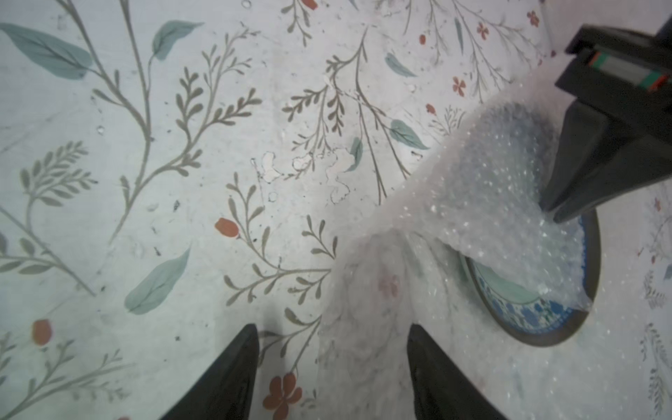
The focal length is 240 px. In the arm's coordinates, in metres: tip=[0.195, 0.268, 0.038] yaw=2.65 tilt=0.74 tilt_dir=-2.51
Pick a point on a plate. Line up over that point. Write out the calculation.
Plate: at (538, 315)
Spot straight below the gripper: (315, 321)
Error right in the picture ≈ 0.159 m
Error up in the picture ≈ -0.006 m, after correcting for the viewing angle (in raw pixels, the point is above the landing spot)
Picture right, in the arm's axes = (cos(yaw), sin(yaw)) = (cos(2.65), sin(2.65)) = (-0.882, 0.472)
Picture up, in the arm's axes = (-sin(yaw), cos(yaw)) = (-0.472, -0.882)
Move = error right × picture right + error up × picture up = 0.159 × (-0.882, 0.472) + (-0.006) × (-0.472, -0.882) = (-0.137, 0.080) m
Target = tip + move = (0.195, 0.268) + (-0.137, 0.080) = (0.058, 0.348) m
Distance to move = √((-0.137)² + 0.080²) = 0.159 m
Already lined up (within 0.02 m)? 0.159 ≥ 0.02, so no
